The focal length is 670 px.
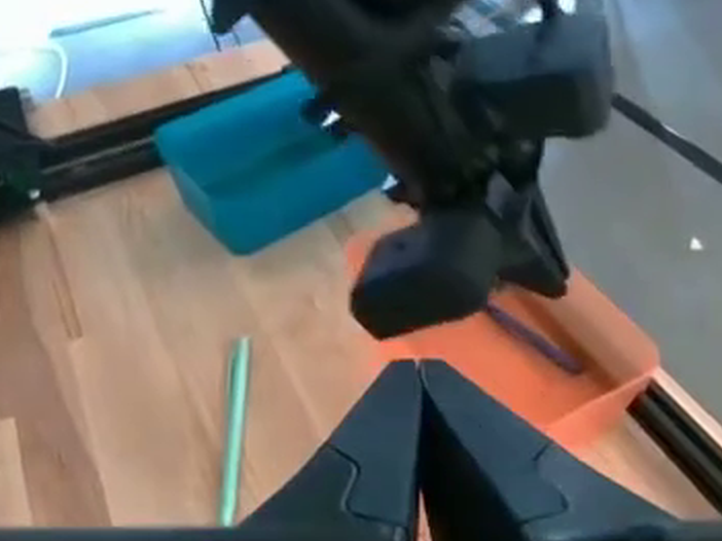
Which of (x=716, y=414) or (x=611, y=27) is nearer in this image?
(x=716, y=414)

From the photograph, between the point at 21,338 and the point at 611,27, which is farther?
the point at 611,27

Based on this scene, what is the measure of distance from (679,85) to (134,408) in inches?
92.40

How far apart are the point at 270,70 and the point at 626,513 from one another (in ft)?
2.46

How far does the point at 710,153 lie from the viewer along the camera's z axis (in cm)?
202.2

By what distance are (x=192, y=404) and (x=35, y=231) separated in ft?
0.82

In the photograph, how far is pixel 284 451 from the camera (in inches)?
16.84

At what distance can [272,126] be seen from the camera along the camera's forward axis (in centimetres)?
63.9

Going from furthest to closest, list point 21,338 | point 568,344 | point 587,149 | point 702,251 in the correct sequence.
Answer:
point 587,149
point 702,251
point 21,338
point 568,344

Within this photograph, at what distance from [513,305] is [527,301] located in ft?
0.04

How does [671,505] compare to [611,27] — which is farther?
[611,27]

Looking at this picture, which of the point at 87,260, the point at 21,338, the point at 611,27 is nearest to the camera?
the point at 21,338

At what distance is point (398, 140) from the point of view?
0.979 ft

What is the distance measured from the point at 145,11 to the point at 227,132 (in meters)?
2.58

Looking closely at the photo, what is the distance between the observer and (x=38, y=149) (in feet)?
2.02

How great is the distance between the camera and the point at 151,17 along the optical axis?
111.13 inches

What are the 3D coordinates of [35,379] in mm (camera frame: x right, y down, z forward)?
(-232, 78, 474)

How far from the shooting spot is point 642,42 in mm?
2514

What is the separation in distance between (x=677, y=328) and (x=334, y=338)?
1.33m

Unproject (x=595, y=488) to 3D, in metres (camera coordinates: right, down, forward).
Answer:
(0.023, 0.021, 0.065)

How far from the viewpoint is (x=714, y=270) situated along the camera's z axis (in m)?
1.69

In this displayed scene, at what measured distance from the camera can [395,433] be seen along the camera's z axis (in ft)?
0.26

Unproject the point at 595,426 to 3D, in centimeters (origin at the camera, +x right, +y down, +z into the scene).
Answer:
(14.3, 9.5, 40.4)
